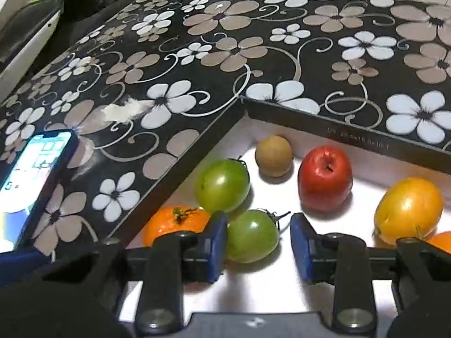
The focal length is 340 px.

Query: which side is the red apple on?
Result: right
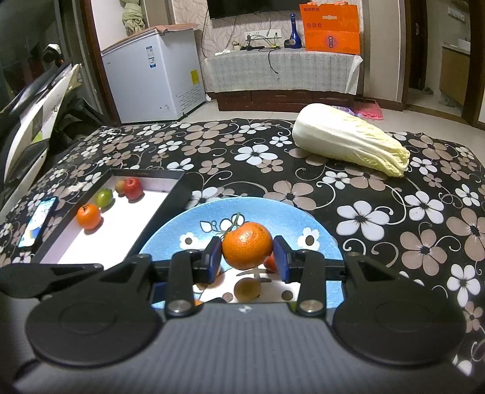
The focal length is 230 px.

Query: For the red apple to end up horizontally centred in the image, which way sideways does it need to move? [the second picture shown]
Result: right
